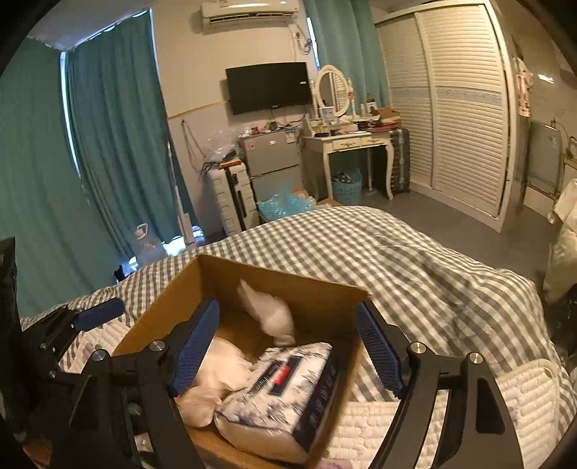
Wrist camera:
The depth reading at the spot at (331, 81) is one hundred sixty-five centimetres.
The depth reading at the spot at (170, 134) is one hundred fifty-one centimetres.
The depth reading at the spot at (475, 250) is one hundred sixteen centimetres.
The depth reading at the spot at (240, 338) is twenty-eight centimetres.
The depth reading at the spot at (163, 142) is one hundred fifty-six centimetres.
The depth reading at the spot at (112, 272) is one hundred forty-seven centimetres.
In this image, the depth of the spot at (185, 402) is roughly fourteen centimetres.
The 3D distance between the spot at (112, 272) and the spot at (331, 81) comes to two hundred sixty-two centimetres.
